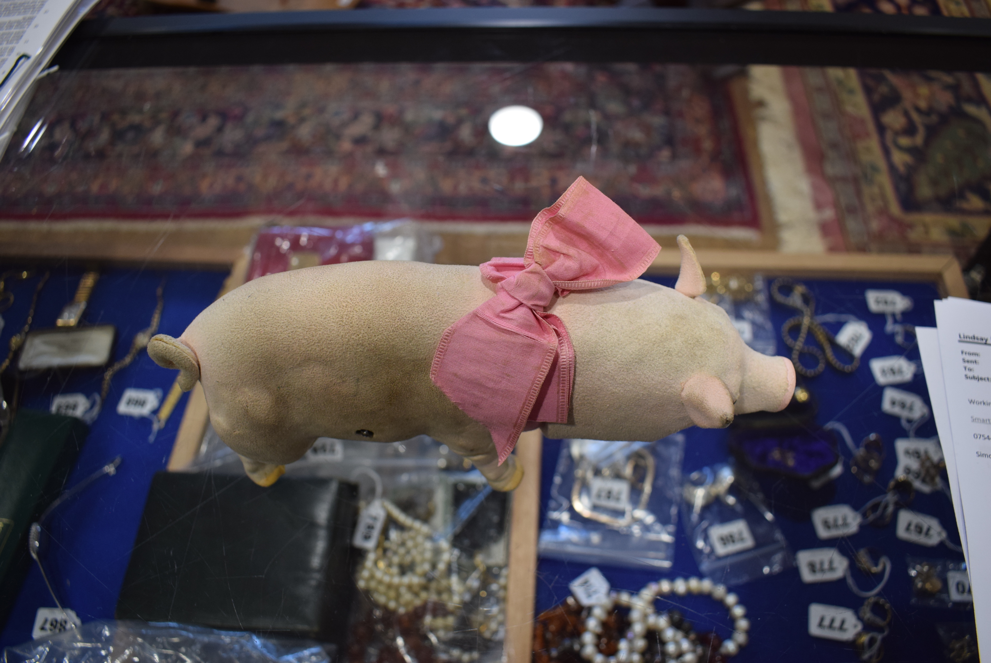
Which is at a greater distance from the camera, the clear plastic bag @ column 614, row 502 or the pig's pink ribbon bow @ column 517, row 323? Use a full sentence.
Out of the clear plastic bag @ column 614, row 502 and the pig's pink ribbon bow @ column 517, row 323, the one further from the camera is the clear plastic bag.
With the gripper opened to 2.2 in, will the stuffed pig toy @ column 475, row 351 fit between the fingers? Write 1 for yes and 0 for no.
0
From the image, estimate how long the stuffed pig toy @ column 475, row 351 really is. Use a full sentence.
Along its longest axis, the stuffed pig toy @ column 475, row 351 measures 10.4 in.
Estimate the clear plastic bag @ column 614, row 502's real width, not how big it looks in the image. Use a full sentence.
The clear plastic bag @ column 614, row 502 measures 3.7 in across.
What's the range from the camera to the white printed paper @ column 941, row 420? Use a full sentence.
Along the camera's viewing axis, the white printed paper @ column 941, row 420 is 15.4 in out.
